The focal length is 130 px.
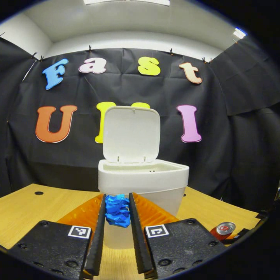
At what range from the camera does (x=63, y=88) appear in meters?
0.704

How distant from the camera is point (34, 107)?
0.622 meters

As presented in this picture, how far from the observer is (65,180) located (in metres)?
0.635

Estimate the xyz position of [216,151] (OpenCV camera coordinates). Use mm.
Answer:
(595, 96, 825)

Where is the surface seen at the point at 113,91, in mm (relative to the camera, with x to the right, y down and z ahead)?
(-171, -388, 791)

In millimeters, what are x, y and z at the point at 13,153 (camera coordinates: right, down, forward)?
(-857, 98, 508)

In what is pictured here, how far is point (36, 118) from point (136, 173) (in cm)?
85.4

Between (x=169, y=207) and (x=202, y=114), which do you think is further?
(x=202, y=114)

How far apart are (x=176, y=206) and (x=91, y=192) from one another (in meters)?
0.580

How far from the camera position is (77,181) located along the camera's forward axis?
65.5cm

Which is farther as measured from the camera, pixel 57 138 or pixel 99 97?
pixel 99 97

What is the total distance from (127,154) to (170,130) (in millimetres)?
490

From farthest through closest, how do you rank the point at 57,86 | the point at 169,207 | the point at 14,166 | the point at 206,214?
the point at 57,86 → the point at 14,166 → the point at 206,214 → the point at 169,207

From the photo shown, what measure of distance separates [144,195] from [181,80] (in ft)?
3.176

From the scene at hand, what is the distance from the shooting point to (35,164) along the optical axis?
22.94 inches

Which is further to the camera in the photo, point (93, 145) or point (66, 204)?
point (93, 145)

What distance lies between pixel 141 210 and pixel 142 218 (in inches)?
0.60

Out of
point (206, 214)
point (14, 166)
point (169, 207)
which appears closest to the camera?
point (169, 207)

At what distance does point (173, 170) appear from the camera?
0.215 meters

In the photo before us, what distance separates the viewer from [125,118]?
0.382m

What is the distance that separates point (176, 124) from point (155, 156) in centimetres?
47.4

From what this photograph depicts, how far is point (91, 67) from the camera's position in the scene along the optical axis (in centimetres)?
76.0

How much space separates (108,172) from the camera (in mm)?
195
